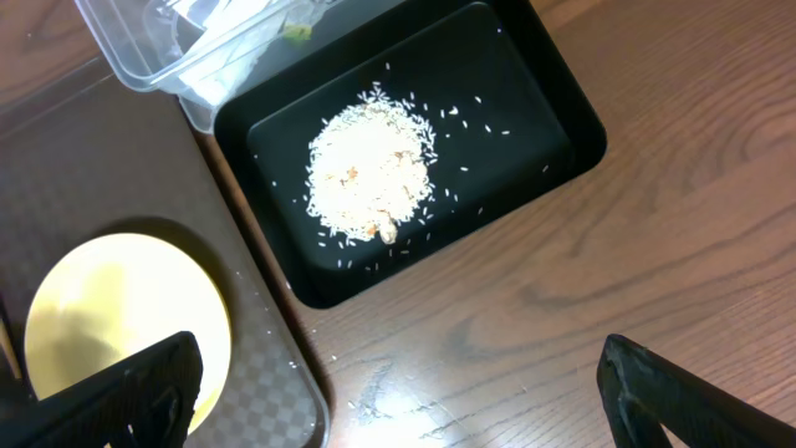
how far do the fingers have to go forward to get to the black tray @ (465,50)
The black tray @ (465,50): 31.1 centimeters.

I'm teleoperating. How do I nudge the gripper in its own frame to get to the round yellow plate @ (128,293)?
It's 24.2 centimeters to the left, 13.7 centimeters down and 22.9 centimeters forward in the gripper's frame.

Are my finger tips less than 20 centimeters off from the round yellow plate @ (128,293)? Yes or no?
No

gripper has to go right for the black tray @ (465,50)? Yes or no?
Yes

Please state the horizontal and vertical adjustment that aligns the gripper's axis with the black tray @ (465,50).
To center the black tray @ (465,50) on the tool axis, the gripper moves 6.0 centimeters to the right and 6.2 centimeters up.

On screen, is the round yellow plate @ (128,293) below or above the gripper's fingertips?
The round yellow plate @ (128,293) appears above the gripper's fingertips in the frame.

